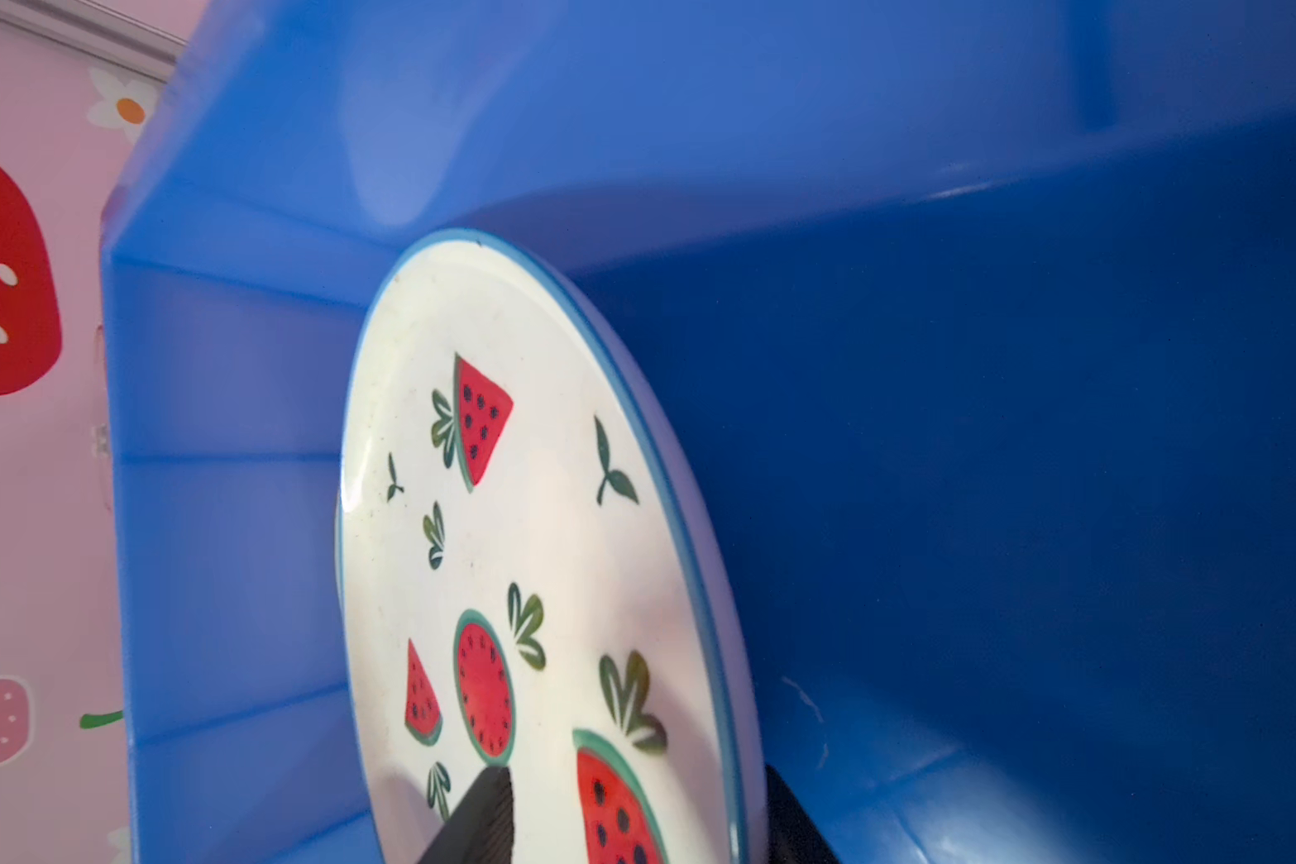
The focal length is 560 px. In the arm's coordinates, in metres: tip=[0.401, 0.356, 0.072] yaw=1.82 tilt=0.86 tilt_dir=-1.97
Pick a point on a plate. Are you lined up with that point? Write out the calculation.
Plate: at (545, 628)
Spot straight below the gripper: (640, 789)
Error right in the image ≈ -0.034 m
Error up in the image ≈ 0.020 m
Image right, in the arm's axes = (cos(yaw), sin(yaw)) = (cos(1.82), sin(1.82)) = (-0.247, 0.969)
Image up, in the arm's axes = (-sin(yaw), cos(yaw)) = (-0.969, -0.247)
Move = error right · image right + error up · image up = -0.034 · (-0.247, 0.969) + 0.020 · (-0.969, -0.247) = (-0.011, -0.038) m
Target = tip + move = (0.401, 0.356) + (-0.011, -0.038) = (0.390, 0.318) m
Length of the move = √((-0.011)² + (-0.038)²) = 0.040 m
Lined up (within 0.02 m)? 0.040 ≥ 0.02, so no
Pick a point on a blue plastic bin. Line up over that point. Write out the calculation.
Blue plastic bin: at (1002, 270)
Spot straight below the gripper: (640, 789)
Error right in the image ≈ 0.049 m
Error up in the image ≈ 0.083 m
Image right, in the arm's axes = (cos(yaw), sin(yaw)) = (cos(1.82), sin(1.82)) = (-0.247, 0.969)
Image up, in the arm's axes = (-sin(yaw), cos(yaw)) = (-0.969, -0.247)
Move = error right · image right + error up · image up = 0.049 · (-0.247, 0.969) + 0.083 · (-0.969, -0.247) = (-0.093, 0.027) m
Target = tip + move = (0.401, 0.356) + (-0.093, 0.027) = (0.308, 0.383) m
Length of the move = √((-0.093)² + 0.027²) = 0.097 m
Lined up before the move (within 0.02 m)? 0.097 ≥ 0.02, so no
